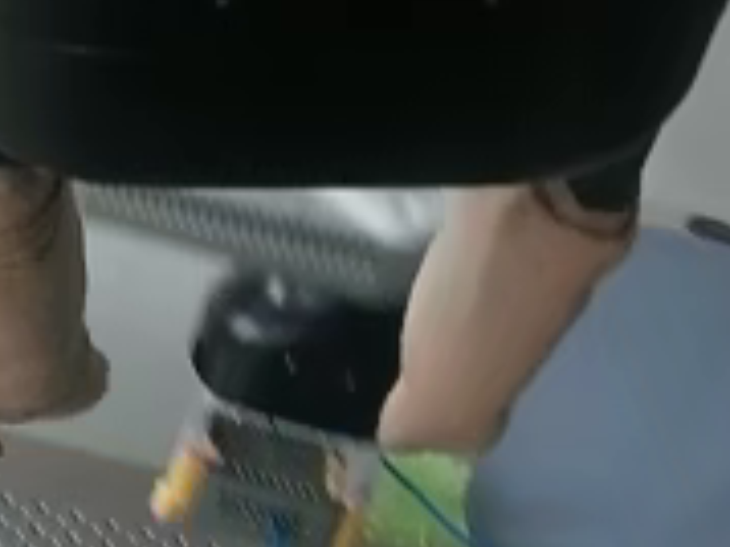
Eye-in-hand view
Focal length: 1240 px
Input: If I'm looking through this camera, how far away is pixel x=210, y=434 (inches)? Reply in plain English.
Output: Pixel x=210, y=434 lies at roughly 14.8 inches from the camera.
Input: i need the depth for pixel x=307, y=385
Measure in inches. Reply in plain English.
Output: The distance from the camera to pixel x=307, y=385 is 13.8 inches.
Input: What's the depth to pixel x=201, y=426 (inches)? Reply in plain English.
Output: Along the camera's viewing axis, pixel x=201, y=426 is 14.9 inches out.
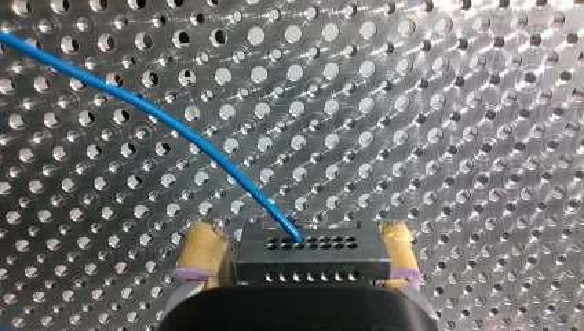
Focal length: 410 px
Input: If I'm looking through this camera, how far away is pixel x=317, y=76 (inches)? Reply in plain English.
Output: Pixel x=317, y=76 lies at roughly 9.6 inches from the camera.
Input: i need the depth for pixel x=15, y=82
Measure in inches. Reply in plain English.
Output: The distance from the camera to pixel x=15, y=82 is 9.1 inches.
Input: What's the depth to pixel x=102, y=145 (inches)? Reply in plain English.
Output: Along the camera's viewing axis, pixel x=102, y=145 is 9.8 inches out.
